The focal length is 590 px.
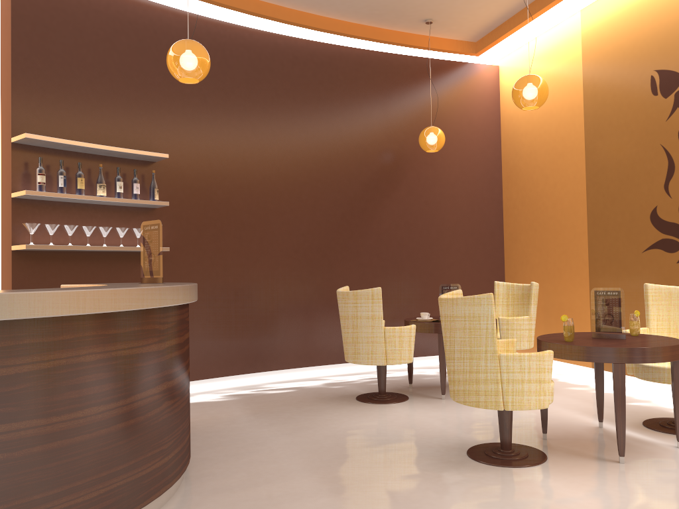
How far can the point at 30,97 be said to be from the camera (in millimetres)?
4844

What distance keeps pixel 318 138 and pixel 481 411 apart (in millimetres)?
3527

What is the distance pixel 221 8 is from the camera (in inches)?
238

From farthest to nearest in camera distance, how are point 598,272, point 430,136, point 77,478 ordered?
point 430,136 > point 598,272 > point 77,478

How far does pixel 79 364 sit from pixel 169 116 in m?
3.86

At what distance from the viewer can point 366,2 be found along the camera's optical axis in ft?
20.5

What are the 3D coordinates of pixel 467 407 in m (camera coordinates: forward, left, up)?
(4.92, -1.07, -1.28)

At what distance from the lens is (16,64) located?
4.76 m

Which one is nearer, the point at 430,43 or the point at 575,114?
the point at 575,114

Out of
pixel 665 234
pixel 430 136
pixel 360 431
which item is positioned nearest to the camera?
pixel 360 431

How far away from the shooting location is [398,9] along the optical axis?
641 centimetres

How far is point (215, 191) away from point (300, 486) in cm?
360

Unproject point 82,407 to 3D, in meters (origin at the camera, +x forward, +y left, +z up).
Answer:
(2.40, 1.05, -0.63)

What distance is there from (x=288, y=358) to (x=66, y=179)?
288 centimetres

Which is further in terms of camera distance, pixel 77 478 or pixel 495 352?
pixel 495 352

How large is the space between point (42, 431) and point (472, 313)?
222 centimetres

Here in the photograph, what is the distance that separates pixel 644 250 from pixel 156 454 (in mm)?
4662

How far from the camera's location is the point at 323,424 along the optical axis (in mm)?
4449

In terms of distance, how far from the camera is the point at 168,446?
9.60 ft

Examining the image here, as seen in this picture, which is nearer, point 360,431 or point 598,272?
point 360,431

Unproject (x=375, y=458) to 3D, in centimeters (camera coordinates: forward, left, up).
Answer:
(362, -22, -126)

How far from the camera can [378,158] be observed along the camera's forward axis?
7.02 m

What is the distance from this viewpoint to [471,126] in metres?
7.50
